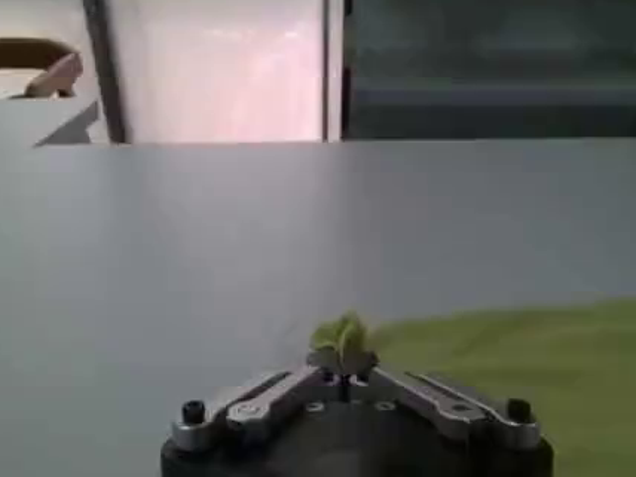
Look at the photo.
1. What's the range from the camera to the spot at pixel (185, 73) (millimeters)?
About 1535mm
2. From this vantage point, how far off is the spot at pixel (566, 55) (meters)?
About 1.280m
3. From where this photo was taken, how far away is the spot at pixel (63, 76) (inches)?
About 48.0in
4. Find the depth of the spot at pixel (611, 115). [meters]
About 1.383m
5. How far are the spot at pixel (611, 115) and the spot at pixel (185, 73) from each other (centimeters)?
About 126.7cm
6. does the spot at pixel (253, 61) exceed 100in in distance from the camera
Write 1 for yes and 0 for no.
0
